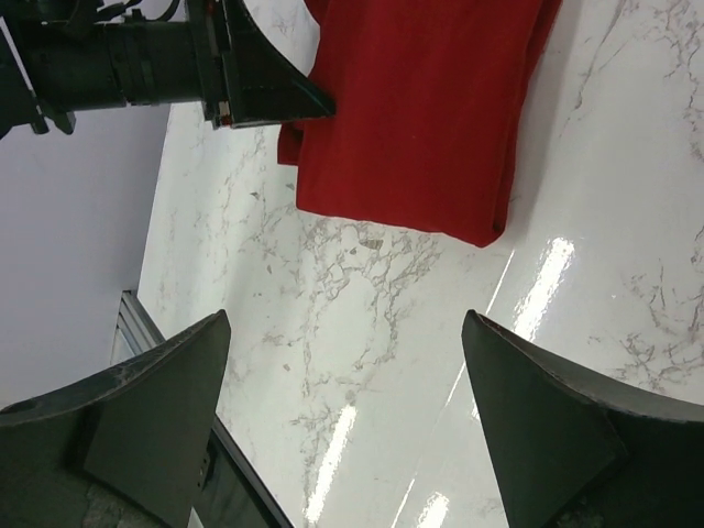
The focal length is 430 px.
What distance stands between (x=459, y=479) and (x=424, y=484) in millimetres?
33

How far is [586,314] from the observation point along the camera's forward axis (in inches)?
9.49

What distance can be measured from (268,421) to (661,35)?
448 millimetres

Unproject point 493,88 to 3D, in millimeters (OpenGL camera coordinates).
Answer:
(85, 105, -253)

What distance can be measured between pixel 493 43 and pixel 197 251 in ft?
1.495

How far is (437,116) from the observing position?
0.275 metres

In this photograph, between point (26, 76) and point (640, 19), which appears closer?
point (640, 19)

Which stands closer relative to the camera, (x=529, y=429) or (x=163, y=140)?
(x=529, y=429)

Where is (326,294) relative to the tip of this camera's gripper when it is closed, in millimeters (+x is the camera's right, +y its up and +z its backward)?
(-20, -6, -248)

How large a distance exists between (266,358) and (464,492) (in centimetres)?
24.7

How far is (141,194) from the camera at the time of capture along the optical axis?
0.743 m

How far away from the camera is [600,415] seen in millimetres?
68

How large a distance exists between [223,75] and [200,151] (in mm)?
302

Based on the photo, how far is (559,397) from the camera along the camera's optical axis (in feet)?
0.267

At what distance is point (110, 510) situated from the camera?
7.7cm

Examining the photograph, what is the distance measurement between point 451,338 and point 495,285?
5.0cm

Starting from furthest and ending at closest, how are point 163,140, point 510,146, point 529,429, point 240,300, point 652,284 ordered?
point 163,140 → point 240,300 → point 510,146 → point 652,284 → point 529,429

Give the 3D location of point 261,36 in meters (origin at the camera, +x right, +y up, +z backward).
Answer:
(-0.065, 0.167, -0.312)

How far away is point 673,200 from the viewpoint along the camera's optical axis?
21.3 cm

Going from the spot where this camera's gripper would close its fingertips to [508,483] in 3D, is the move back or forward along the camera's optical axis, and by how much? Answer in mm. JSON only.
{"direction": "back", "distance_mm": 41}

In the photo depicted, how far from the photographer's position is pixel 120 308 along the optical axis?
804 mm

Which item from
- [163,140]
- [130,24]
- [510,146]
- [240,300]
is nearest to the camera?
[510,146]

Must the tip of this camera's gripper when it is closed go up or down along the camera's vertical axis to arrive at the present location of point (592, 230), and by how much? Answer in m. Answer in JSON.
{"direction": "up", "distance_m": 0.040}

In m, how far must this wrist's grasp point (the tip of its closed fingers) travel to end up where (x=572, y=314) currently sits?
0.163

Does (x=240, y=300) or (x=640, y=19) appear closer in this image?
(x=640, y=19)

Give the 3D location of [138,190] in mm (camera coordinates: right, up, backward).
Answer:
(-366, 128, -738)

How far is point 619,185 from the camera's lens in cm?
23.0
